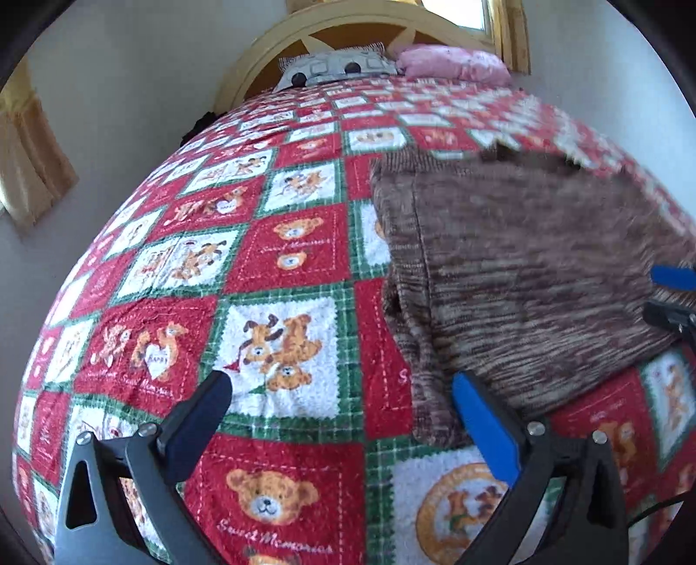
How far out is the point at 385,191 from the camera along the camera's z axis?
0.198 meters

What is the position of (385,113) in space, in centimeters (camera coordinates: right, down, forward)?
(8.7, -35.3, 41.9)

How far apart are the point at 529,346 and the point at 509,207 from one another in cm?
12.5

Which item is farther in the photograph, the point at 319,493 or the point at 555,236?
the point at 555,236

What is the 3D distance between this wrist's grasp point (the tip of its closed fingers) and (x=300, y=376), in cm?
2.2

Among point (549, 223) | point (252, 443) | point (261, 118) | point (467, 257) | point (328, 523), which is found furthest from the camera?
point (261, 118)

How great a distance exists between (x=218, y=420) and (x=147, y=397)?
0.088m

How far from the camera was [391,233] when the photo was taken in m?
0.166

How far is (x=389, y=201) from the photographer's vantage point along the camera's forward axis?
18.7 cm

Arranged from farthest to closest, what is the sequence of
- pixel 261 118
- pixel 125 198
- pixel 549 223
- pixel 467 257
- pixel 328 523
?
pixel 125 198 → pixel 261 118 → pixel 549 223 → pixel 467 257 → pixel 328 523

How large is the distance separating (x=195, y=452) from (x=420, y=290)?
127mm

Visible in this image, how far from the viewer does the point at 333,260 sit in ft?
0.611

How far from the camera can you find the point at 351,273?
0.176 metres

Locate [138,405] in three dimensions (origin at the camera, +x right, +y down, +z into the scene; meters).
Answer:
(-0.134, 0.072, 0.128)

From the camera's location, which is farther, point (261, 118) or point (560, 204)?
point (261, 118)

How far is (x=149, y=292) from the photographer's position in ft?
0.648

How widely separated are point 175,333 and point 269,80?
1714 mm

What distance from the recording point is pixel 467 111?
0.429 m

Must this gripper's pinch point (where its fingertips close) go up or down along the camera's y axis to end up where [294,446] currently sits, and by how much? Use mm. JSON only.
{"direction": "down", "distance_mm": 36}

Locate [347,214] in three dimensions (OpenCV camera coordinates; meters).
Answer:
(0.006, -0.070, 0.220)

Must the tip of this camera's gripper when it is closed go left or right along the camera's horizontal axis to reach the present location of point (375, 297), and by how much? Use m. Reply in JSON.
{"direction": "right", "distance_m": 0.021}

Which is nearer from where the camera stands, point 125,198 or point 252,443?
point 252,443

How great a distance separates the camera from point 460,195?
18.0cm

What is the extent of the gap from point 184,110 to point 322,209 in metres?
1.885

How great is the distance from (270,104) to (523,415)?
105.1 cm

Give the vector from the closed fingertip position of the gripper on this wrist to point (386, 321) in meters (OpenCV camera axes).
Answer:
(0.026, -0.021, 0.014)

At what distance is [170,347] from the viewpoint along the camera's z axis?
15.7cm
